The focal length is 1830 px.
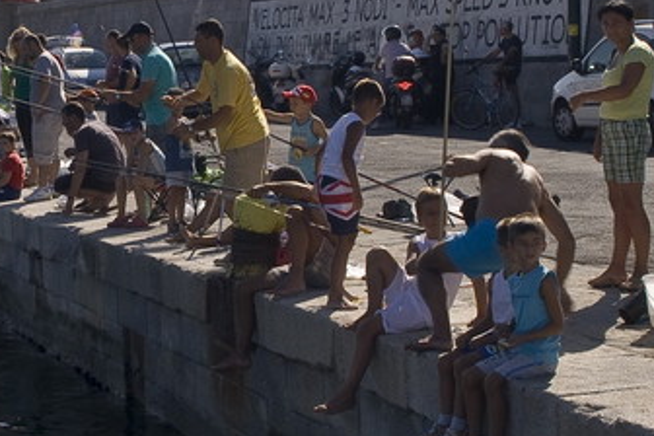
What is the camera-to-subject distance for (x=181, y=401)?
1140 cm

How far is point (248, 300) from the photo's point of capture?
9.86 m

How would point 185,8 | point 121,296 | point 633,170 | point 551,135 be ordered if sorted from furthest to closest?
point 185,8
point 551,135
point 121,296
point 633,170

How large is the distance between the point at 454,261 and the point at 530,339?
78 cm

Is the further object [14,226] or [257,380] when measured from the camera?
[14,226]

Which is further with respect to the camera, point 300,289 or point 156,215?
point 156,215

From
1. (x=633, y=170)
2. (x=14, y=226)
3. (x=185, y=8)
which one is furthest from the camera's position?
(x=185, y=8)

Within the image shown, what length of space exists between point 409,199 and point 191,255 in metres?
2.03

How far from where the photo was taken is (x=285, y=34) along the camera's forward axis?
32.9 meters

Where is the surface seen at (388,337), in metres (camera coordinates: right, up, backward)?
(0.27, -0.53, -8.12)

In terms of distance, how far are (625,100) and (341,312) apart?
72.8 inches

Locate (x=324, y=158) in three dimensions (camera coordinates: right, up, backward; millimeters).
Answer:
(-15, 307, -9443)

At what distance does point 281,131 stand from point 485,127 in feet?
9.77

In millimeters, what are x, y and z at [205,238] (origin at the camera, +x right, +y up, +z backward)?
(-794, -133, -11909)

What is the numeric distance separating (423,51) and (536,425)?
63.5ft

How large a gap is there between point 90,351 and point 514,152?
6101 mm

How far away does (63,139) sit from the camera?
27.1 metres

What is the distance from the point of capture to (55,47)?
3692 centimetres

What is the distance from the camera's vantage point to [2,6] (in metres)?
50.8

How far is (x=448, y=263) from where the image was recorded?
7.77 meters

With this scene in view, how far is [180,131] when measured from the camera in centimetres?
1175

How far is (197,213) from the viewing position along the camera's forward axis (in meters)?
12.7
